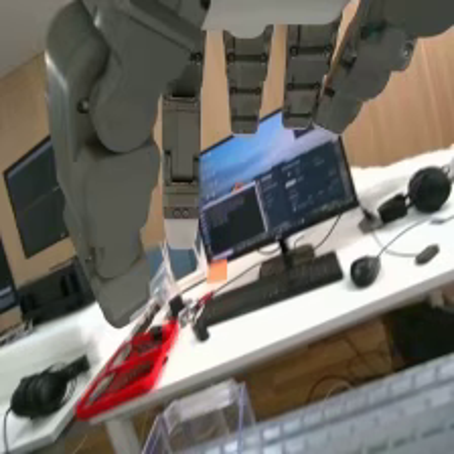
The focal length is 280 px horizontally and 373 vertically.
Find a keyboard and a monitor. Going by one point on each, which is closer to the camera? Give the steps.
Keyboard: at (323, 270), depth: about 78.1 cm
Monitor: at (37, 197), depth: about 122.1 cm
Compare the depths: 78.1 < 122.1
Answer: keyboard
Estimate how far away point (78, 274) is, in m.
1.008
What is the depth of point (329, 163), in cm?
91.3
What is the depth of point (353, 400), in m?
0.308
